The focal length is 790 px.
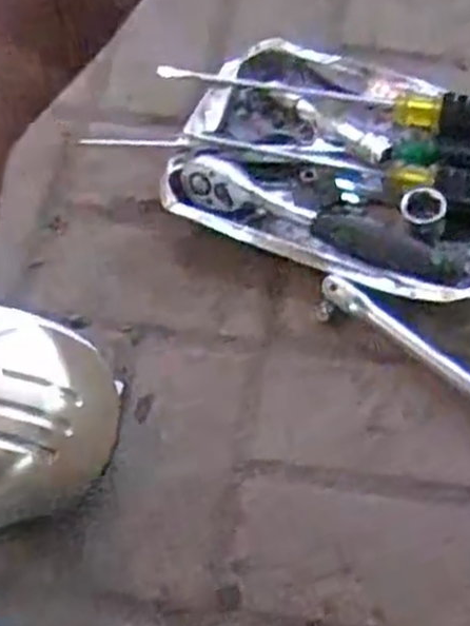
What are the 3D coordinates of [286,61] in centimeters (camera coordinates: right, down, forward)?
(4.7, -22.8, 73.1)

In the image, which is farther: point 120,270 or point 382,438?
point 120,270

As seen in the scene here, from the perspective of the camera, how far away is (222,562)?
1.843ft

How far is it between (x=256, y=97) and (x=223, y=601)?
43.7cm

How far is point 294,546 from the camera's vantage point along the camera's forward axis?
0.561 meters

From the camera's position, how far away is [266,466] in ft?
1.942

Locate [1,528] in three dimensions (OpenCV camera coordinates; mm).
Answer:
(-161, 150, 563)

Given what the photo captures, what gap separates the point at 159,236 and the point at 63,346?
0.479ft

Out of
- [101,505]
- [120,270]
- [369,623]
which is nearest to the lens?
[369,623]

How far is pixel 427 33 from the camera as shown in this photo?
0.780 meters

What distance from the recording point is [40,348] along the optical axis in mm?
578

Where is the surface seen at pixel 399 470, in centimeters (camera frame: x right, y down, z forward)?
(12.2, 11.7, 57.4)

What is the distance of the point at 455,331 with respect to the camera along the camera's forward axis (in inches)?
24.94

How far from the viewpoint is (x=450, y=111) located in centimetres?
66.3

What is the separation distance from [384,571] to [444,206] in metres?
0.290

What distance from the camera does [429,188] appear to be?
64.9 centimetres

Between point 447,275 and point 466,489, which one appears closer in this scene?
point 466,489

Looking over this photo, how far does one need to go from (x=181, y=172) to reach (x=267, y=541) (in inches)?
12.59

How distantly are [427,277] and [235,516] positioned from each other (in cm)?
23.5

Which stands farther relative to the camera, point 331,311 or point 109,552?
point 331,311

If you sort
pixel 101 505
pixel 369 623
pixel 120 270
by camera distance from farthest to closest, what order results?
pixel 120 270 > pixel 101 505 > pixel 369 623

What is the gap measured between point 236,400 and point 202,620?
0.165m

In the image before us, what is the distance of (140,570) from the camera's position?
56.0 cm
